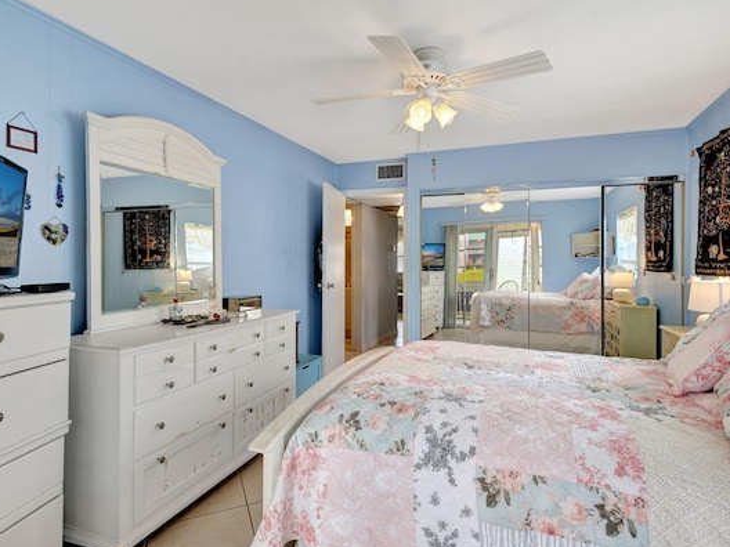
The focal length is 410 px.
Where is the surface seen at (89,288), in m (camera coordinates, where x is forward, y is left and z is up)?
(2.12, 1.40, -0.07)

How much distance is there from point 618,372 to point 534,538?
1.12 meters

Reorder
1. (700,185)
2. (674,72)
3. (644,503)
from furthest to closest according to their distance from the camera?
(700,185) > (674,72) > (644,503)

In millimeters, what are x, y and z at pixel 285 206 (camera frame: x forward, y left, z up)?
(3915, 754, 642)

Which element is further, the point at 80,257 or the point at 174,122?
the point at 174,122

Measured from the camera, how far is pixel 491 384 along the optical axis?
1.71 metres

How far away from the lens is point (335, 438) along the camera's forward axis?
1.38m

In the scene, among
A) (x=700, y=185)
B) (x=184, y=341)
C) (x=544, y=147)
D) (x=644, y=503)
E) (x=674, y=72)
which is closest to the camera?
(x=644, y=503)

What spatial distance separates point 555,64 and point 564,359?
5.68ft

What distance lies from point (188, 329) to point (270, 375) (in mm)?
676

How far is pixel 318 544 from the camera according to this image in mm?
1339

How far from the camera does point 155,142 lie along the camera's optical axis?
8.04ft

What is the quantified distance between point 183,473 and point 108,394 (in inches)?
23.8

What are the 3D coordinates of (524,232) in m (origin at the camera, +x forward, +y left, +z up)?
(4.27, -1.70, 0.43)

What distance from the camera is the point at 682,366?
1673mm

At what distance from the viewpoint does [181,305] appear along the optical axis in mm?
2670

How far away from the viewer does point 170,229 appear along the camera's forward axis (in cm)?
263

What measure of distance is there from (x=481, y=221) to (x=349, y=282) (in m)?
2.29

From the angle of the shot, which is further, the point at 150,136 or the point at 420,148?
the point at 420,148

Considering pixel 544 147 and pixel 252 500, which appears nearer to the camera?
pixel 252 500

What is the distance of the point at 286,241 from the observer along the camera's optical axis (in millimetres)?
3952

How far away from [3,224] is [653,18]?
3.05 metres

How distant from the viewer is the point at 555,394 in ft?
5.20
